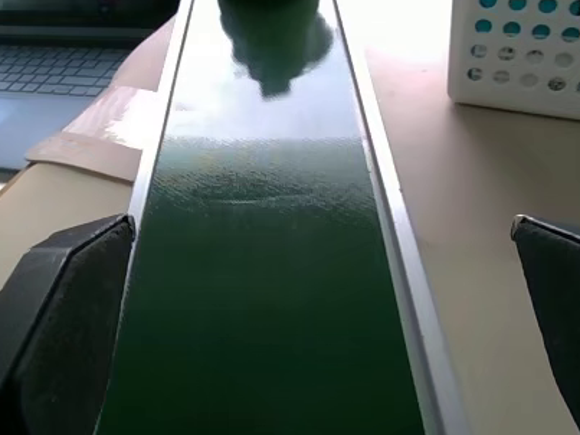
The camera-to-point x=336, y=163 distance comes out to 179 millimetres.
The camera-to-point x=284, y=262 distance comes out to 150 millimetres.
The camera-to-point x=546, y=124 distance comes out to 324 millimetres.
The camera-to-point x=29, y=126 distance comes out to 510 millimetres.
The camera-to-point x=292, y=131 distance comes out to 193 millimetres.
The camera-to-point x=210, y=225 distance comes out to 161 millimetres.
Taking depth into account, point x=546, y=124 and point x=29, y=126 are 429 millimetres apart.
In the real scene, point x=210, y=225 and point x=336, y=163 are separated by 46 millimetres, point to point.
